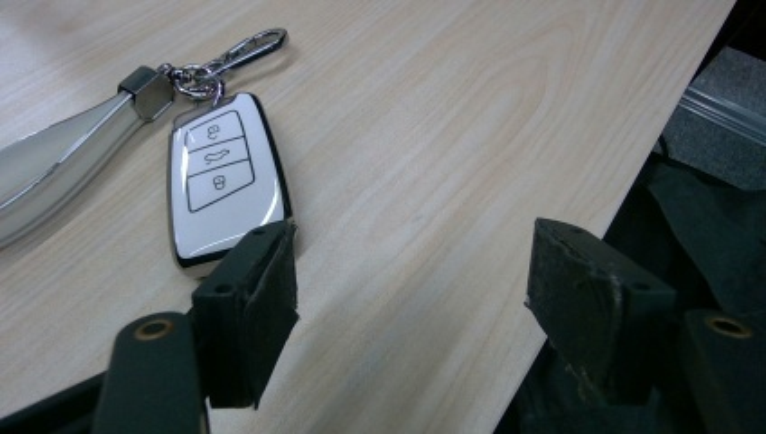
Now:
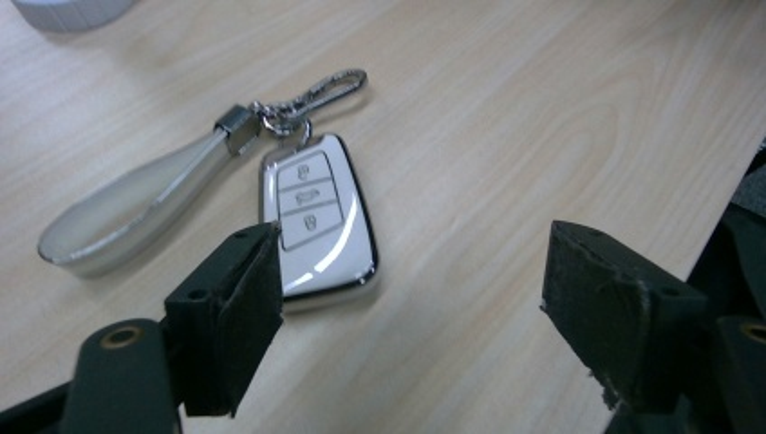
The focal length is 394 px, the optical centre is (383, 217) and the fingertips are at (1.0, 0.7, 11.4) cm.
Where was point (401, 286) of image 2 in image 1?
[323, 243]
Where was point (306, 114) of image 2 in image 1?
[221, 74]
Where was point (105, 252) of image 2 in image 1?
out of view
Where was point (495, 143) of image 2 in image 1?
[423, 98]
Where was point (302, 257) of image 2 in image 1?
[210, 218]
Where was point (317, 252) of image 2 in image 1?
[225, 212]
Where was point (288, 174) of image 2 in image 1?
[197, 134]
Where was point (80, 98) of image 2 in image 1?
out of view
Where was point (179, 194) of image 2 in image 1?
[81, 160]
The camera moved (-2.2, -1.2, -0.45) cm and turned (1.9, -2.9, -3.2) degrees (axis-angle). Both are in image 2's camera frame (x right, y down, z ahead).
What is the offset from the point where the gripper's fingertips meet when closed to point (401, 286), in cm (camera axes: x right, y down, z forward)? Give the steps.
Same point in image 1: (323, 243)
Lens distortion: small
Without the rotation = (323, 243) rotated by (-1.9, 2.9, 3.2) degrees = (341, 253)
Parallax in x = 341 - 401 = -60 px
Pixels from centre = 341 - 383 = -42 px
Depth = (focal length × move right - pixels from centre × move ahead) / parallax = (394 × (-2.2) - (-42) × (-0.45)) / (-60) = (-866.8 - 18.9) / (-60) = -885.7 / (-60) = 14.8 cm
Right of the camera = (x - centre x) × depth / focal length = (401 - 383) × 14.8 / 394 = 0.7 cm
Down from the camera = (y - centre y) × depth / focal length = (286 - 217) × 14.8 / 394 = 2.6 cm
Offset = (right, down, depth) - fingertips = (0.7, 2.6, 14.8) - (1.0, 0.7, 11.4) = (-0.3, 1.9, 3.4) cm
Is that point where the fingertips would close? no
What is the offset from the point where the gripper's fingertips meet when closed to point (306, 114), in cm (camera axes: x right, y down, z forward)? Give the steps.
Same point in image 1: (221, 74)
Lens distortion: small
Without the rotation = (221, 74) rotated by (-1.9, 2.9, 3.2) degrees = (253, 83)
Parallax in x = 253 - 306 = -53 px
Pixels from centre = 253 - 383 = -130 px
Depth = (focal length × move right - pixels from centre × move ahead) / parallax = (394 × (-2.2) - (-130) × (-0.45)) / (-53) = (-866.8 - 58.5) / (-53) = -925.3 / (-53) = 17.5 cm
Right of the camera = (x - centre x) × depth / focal length = (306 - 383) × 17.5 / 394 = -3.4 cm
Down from the camera = (y - centre y) × depth / focal length = (114 - 217) × 17.5 / 394 = -4.6 cm
Offset = (right, down, depth) - fingertips = (-3.4, -4.6, 17.5) - (1.0, 0.7, 11.4) = (-4.4, -5.3, 6.1) cm
Is that point where the fingertips would close? no
